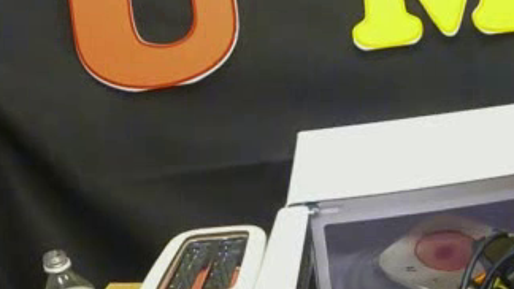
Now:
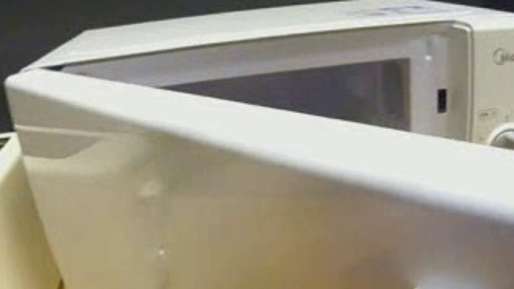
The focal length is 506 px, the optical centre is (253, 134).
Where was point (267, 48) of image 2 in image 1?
[481, 186]
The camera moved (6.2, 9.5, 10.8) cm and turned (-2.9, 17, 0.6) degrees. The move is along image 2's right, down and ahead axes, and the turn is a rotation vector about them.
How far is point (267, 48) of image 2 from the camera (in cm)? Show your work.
In image 1: (481, 186)
Lens distortion: too large to triangulate
Depth by eye ≈ 34.1 cm
